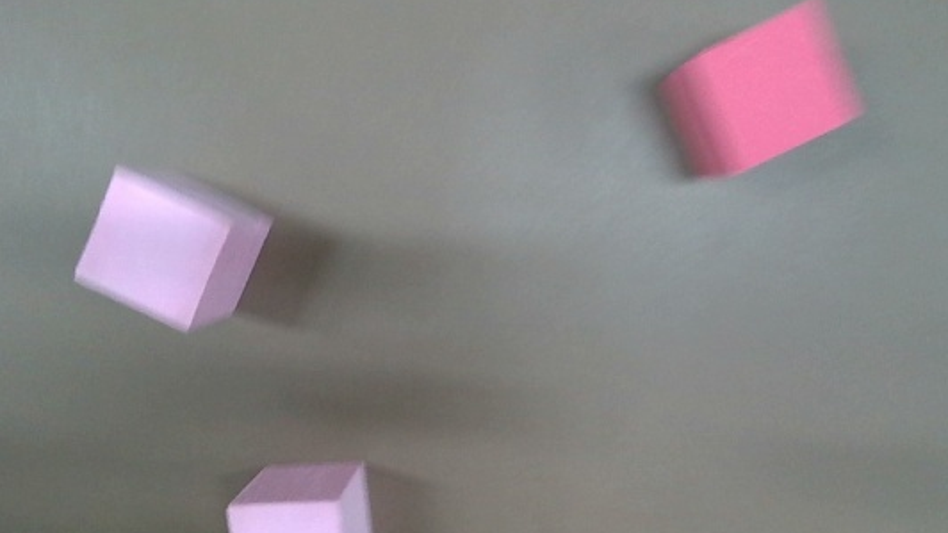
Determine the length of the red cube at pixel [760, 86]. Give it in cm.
10.4 cm.

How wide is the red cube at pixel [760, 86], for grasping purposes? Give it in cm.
6.0 cm.

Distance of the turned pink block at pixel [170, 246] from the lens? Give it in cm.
35.0 cm.

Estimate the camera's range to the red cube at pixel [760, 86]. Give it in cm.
32.4 cm.

